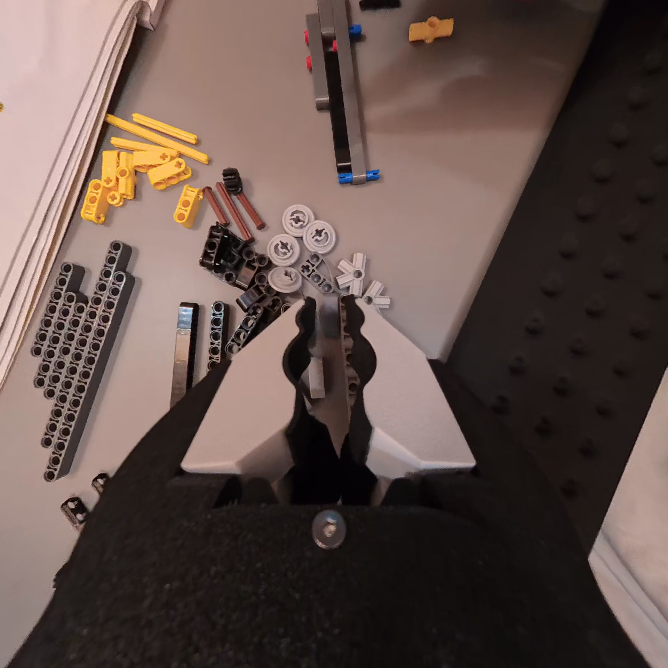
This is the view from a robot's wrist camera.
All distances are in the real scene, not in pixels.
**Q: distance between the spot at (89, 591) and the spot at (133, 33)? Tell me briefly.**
About 10.6 in, straight-line.

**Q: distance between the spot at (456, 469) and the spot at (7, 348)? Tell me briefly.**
About 9.2 in, straight-line.

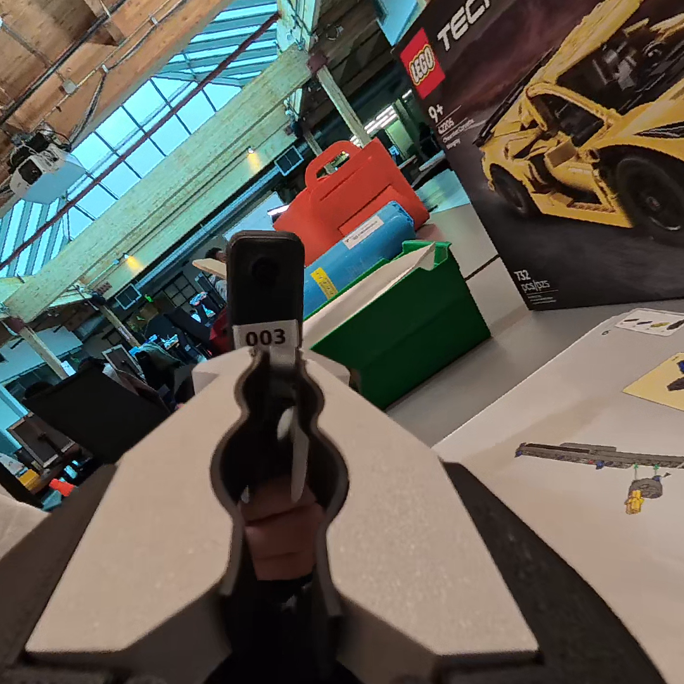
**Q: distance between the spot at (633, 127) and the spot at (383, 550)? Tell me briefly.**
About 13.7 in, straight-line.

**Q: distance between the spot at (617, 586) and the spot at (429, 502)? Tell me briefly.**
About 6.6 in, straight-line.

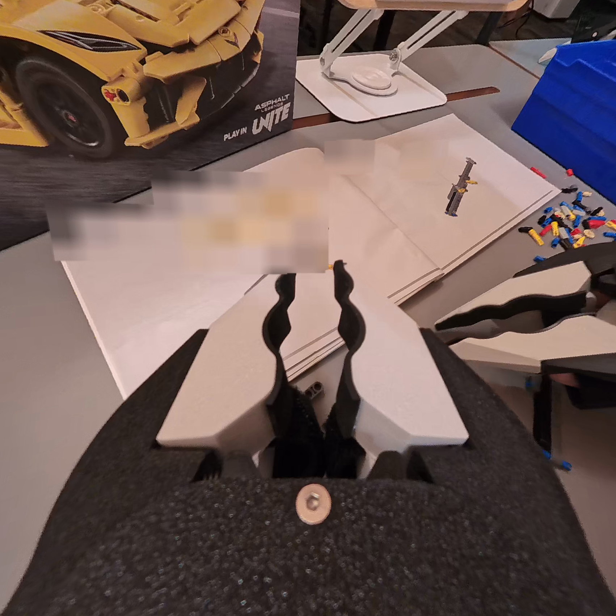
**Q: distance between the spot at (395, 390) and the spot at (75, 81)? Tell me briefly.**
About 10.3 in, straight-line.

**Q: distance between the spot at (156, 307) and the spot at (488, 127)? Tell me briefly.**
About 20.9 in, straight-line.

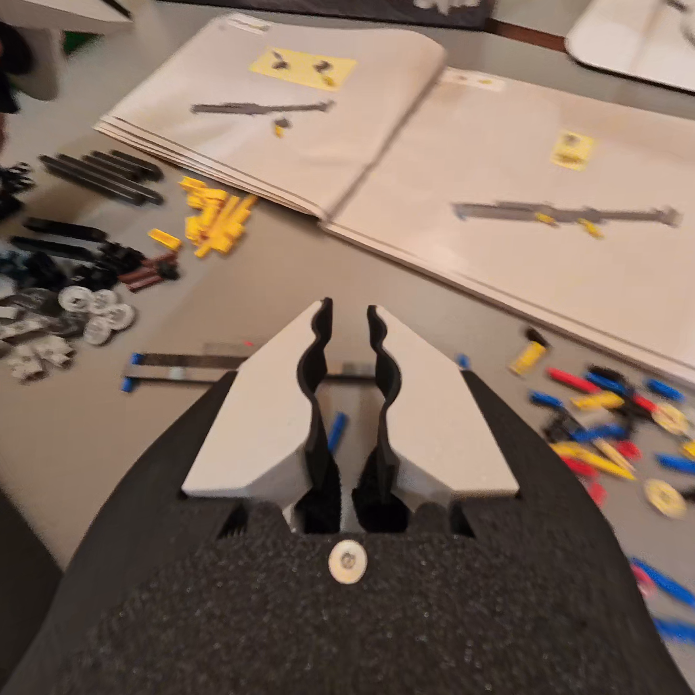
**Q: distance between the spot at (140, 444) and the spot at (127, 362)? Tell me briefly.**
About 2.2 in, straight-line.

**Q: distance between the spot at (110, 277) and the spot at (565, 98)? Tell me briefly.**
About 14.3 in, straight-line.

